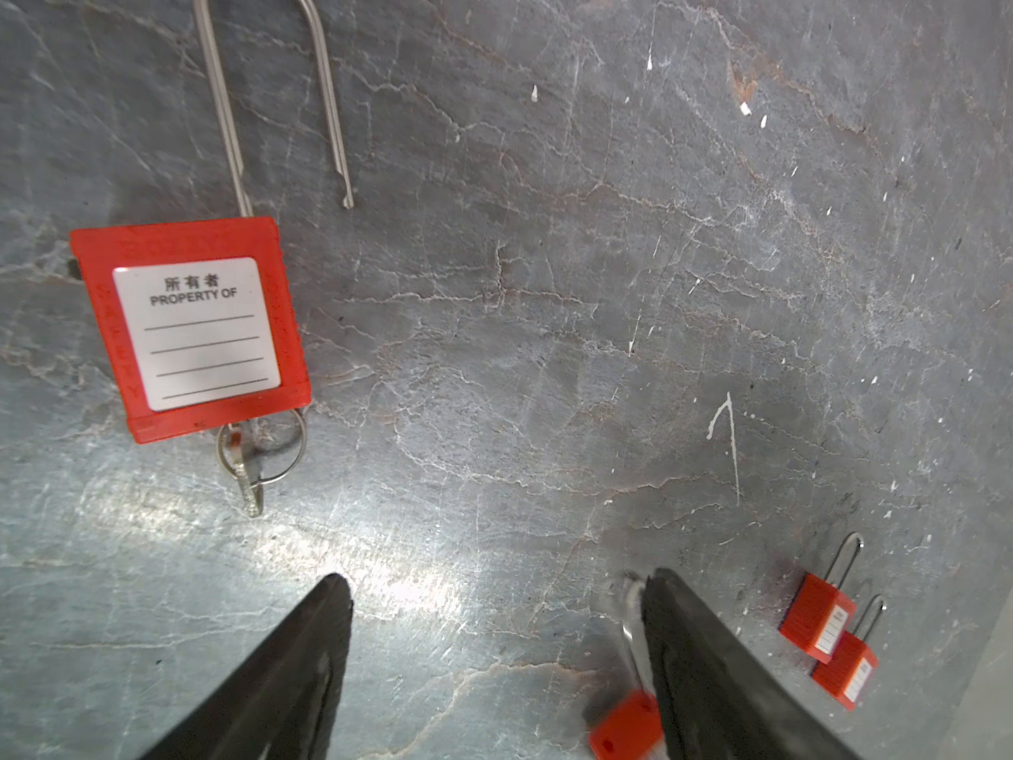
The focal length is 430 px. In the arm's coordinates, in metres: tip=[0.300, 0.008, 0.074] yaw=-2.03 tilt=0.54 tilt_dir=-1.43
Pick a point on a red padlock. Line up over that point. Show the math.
Red padlock: pixel (823, 608)
Where the gripper would land: (412, 482)
Error right in the picture ≈ 0.273 m
Error up in the picture ≈ -0.135 m
Picture right, in the arm's axes = (cos(yaw), sin(yaw)) = (cos(-2.03), sin(-2.03)) = (-0.443, -0.896)
Picture up, in the arm's axes = (-sin(yaw), cos(yaw)) = (0.896, -0.443)
Move = error right · picture right + error up · picture up = 0.273 · (-0.443, -0.896) + (-0.135) · (0.896, -0.443) = (-0.242, -0.185) m
New position = tip + move = (0.300, 0.008) + (-0.242, -0.185) = (0.058, -0.177) m
Distance to move = √((-0.242)² + (-0.185)²) = 0.305 m
Lined up before moving (within 0.02 m)? 0.305 ≥ 0.02, so no
